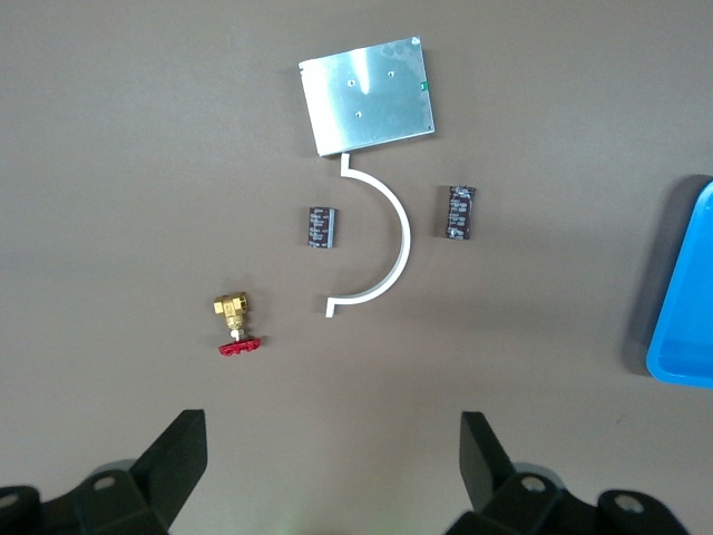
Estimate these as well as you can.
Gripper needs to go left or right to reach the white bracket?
Right
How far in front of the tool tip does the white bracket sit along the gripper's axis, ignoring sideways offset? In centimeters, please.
36.6 cm
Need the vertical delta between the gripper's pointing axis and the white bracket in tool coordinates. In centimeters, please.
Up: 0.3 cm
